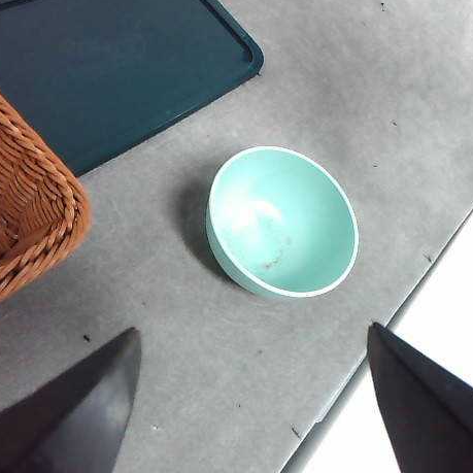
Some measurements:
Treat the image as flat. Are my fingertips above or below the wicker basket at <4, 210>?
Below
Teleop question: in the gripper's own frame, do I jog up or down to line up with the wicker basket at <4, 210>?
Down
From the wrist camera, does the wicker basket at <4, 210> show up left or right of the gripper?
Left
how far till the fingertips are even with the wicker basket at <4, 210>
18.0 centimeters
